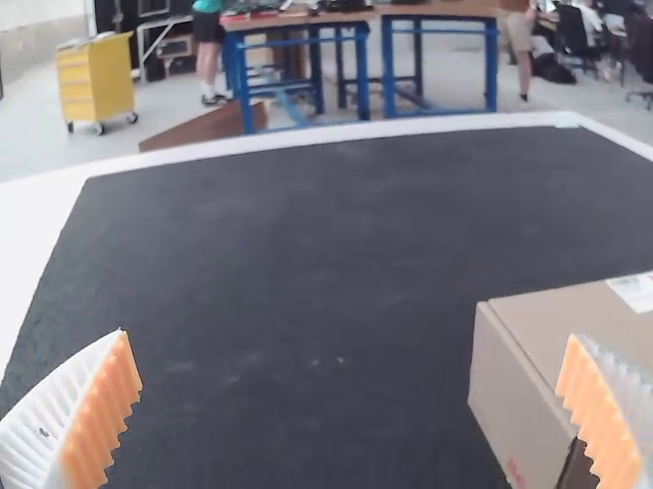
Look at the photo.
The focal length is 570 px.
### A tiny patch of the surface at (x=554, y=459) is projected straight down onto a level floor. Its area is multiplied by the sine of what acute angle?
4°

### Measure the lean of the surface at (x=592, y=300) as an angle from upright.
89°

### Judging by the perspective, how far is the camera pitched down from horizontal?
26°

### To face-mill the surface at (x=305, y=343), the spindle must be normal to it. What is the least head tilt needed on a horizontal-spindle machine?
90°

